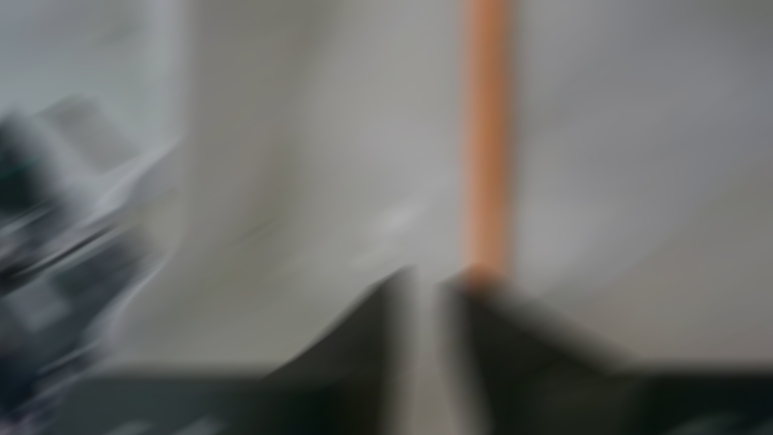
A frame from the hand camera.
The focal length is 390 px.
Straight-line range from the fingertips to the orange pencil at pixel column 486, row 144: 5.4 cm.
